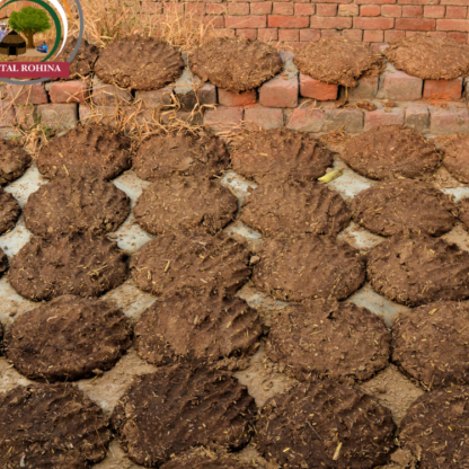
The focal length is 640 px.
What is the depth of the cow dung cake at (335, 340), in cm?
199.5
